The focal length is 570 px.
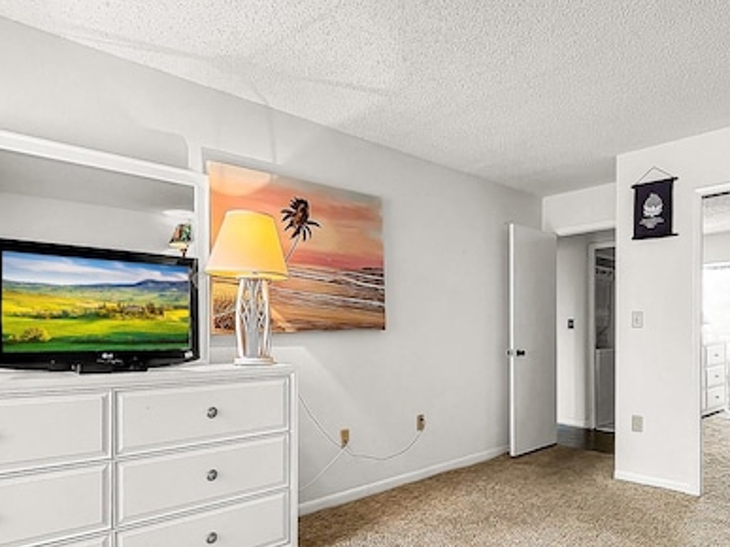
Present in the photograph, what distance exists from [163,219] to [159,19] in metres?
0.88

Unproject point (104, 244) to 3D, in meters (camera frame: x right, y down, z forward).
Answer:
(-1.17, -0.12, 2.70)

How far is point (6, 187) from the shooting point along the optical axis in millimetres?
2518

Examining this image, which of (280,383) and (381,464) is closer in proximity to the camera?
(280,383)

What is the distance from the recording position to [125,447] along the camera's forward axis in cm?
226

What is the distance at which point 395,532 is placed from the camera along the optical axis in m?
3.02

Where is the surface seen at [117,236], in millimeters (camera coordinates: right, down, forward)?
(-1130, -155, 2743)

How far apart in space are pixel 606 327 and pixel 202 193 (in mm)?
4923

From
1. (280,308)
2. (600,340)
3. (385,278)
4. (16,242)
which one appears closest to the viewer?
(16,242)

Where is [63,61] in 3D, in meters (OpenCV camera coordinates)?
(-1.33, -0.93, 2.75)

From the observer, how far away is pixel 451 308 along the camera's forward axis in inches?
177

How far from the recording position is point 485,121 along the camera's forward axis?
144 inches

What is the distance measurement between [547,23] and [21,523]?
282cm

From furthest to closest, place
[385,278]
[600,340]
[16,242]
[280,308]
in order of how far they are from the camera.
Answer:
1. [600,340]
2. [385,278]
3. [280,308]
4. [16,242]

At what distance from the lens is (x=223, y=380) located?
2.56 metres

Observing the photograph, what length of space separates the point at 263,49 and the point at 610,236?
4.78 meters

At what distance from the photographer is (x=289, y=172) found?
356 cm

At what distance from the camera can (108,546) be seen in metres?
2.17

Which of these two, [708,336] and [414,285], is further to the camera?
[414,285]

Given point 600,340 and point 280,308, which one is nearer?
point 280,308

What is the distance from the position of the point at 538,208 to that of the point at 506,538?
11.3ft

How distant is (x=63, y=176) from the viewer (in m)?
2.66

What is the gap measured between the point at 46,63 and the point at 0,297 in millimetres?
1059
